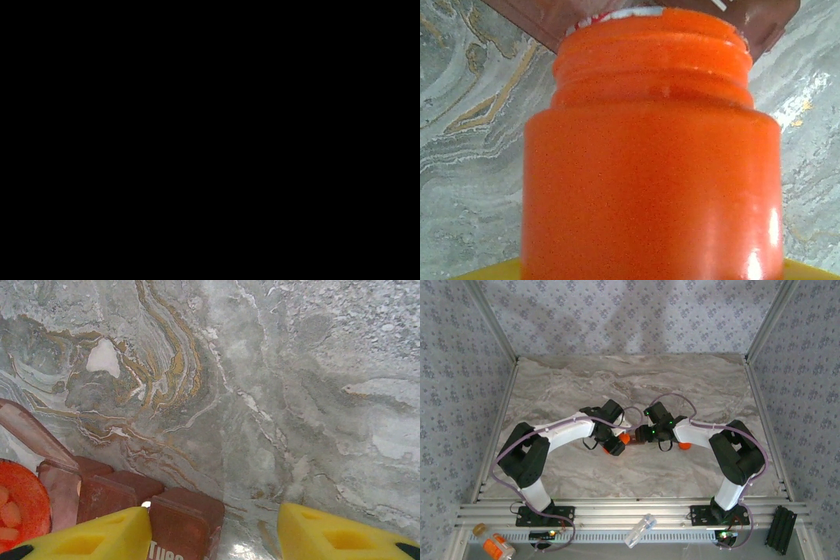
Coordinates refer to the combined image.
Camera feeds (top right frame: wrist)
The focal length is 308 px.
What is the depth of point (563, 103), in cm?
6.2
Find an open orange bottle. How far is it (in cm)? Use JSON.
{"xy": [649, 197], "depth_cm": 5.1}
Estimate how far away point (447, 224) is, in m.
0.114
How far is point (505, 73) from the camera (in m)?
0.105
